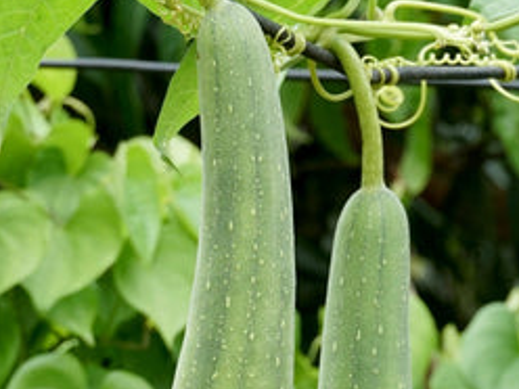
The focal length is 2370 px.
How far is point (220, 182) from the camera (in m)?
0.861
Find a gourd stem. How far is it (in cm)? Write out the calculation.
Pixel: (363, 111)
Edges: (344, 38), (379, 185)
Size in pixels = √((379 − 344)² + (185 − 38)²) = 151 px
Real size ≈ 5.8 cm
Depth = focal length × real size / size in pixels = 2370 × 5.8 / 151 = 91.0 cm
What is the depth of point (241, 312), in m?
0.842
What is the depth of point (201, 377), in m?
0.839
